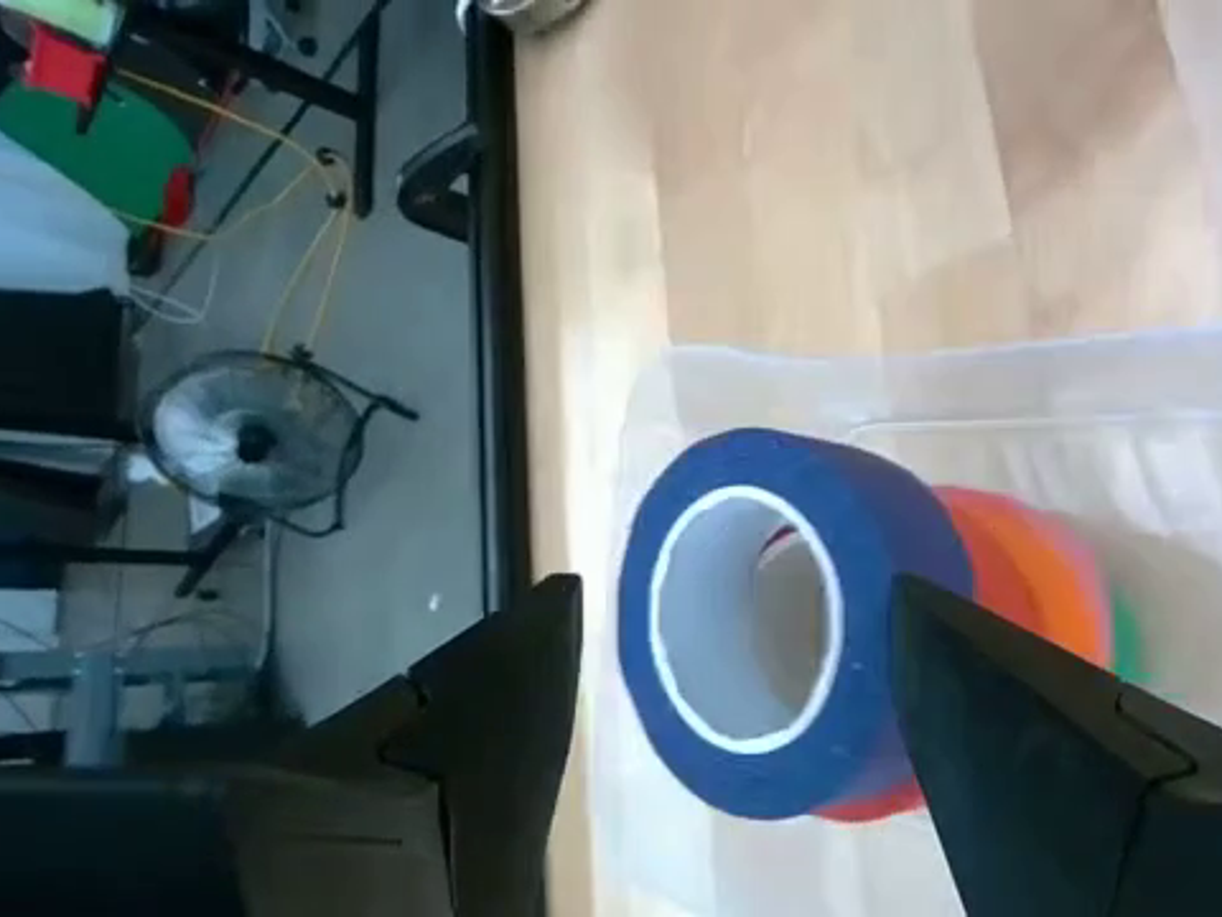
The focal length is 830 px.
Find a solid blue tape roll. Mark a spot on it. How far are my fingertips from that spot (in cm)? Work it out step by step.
Where the fingertips would meet: pixel (730, 611), depth ≈ 11.0 cm
Solid blue tape roll: pixel (752, 645), depth ≈ 14.4 cm
Forward = object depth - fingertip depth = 14.4 - 11.0 = 3.4 cm
Right of the fingertips ≈ 0.7 cm
Down from the fingertips ≈ 1.2 cm
Total distance = sqrt(forward^2 + right^2 + down^2) = sqrt(3.4^2 + 0.7^2 + 1.2^2) = 3.7 cm
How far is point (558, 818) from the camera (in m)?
0.352
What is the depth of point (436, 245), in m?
2.278
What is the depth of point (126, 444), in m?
3.391
